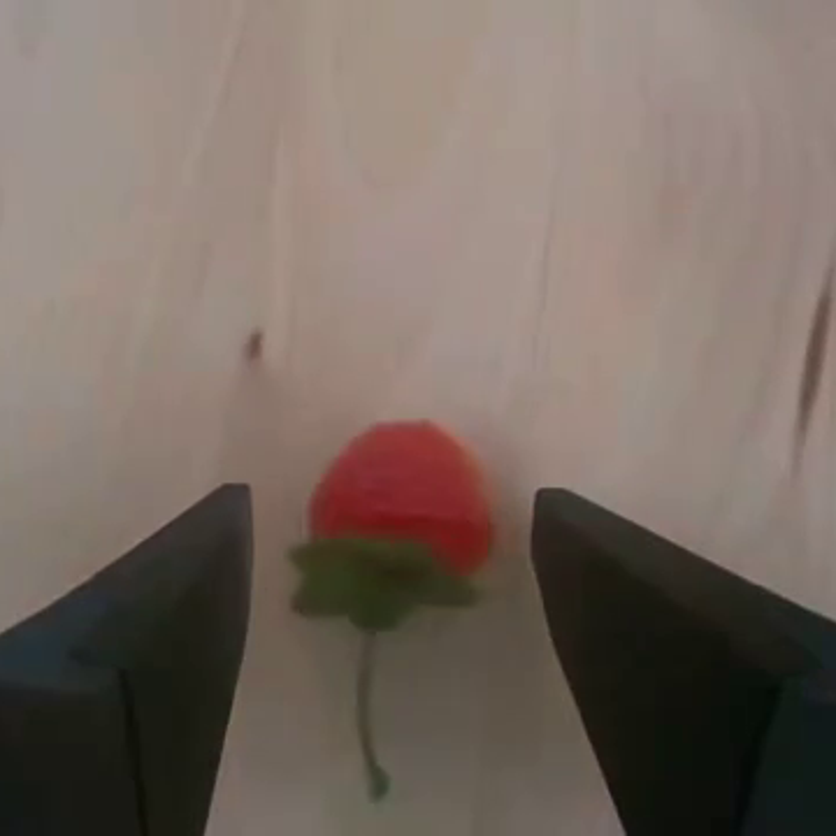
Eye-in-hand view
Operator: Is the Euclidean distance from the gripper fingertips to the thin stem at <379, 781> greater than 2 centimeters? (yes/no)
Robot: yes
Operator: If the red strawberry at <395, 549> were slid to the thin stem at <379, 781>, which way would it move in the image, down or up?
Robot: down
